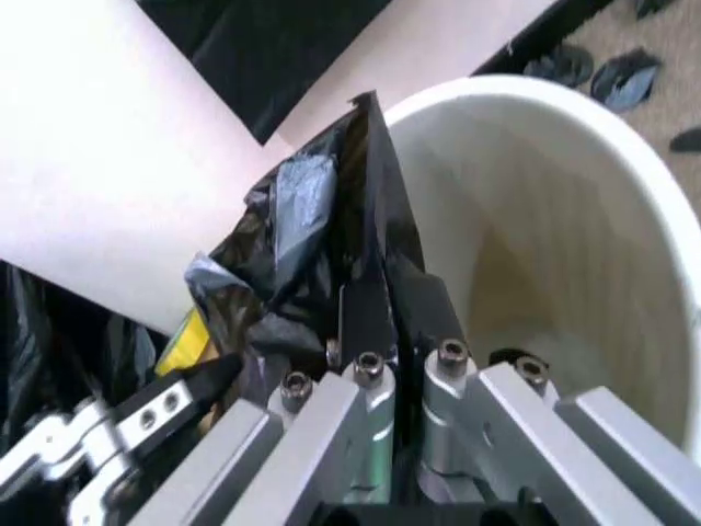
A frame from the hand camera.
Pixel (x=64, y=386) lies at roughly 24 inches from the camera.
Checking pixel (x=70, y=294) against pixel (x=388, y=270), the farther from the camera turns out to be pixel (x=70, y=294).
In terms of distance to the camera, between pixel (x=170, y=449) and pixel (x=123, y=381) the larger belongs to pixel (x=123, y=381).
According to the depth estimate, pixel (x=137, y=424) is 7 inches from the camera.
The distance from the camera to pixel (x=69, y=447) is 7 inches.
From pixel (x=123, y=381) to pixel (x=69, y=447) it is 23 inches.
